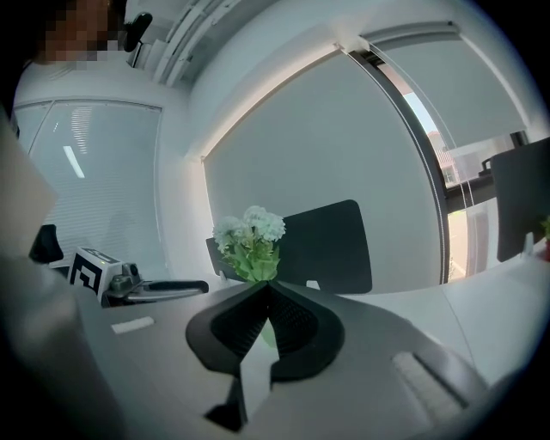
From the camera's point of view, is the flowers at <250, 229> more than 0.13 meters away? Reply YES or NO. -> YES.
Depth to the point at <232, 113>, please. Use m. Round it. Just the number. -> 0.66
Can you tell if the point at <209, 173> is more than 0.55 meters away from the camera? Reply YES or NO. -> YES.
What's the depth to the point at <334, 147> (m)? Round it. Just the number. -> 0.41
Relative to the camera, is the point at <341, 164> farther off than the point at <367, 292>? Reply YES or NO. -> YES.
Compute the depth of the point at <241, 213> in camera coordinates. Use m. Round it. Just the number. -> 0.74
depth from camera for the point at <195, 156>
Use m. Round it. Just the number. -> 0.96
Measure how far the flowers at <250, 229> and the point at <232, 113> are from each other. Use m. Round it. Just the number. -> 0.83
